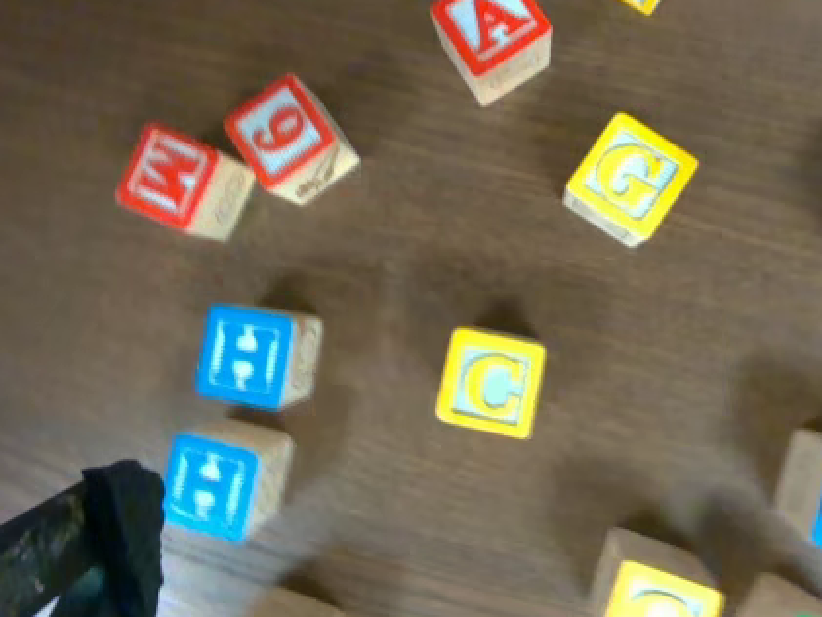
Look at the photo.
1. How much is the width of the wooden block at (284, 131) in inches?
approx. 1.3 inches
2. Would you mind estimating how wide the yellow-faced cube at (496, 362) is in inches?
approx. 1.2 inches
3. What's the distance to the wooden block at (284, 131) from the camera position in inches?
approx. 8.5 inches
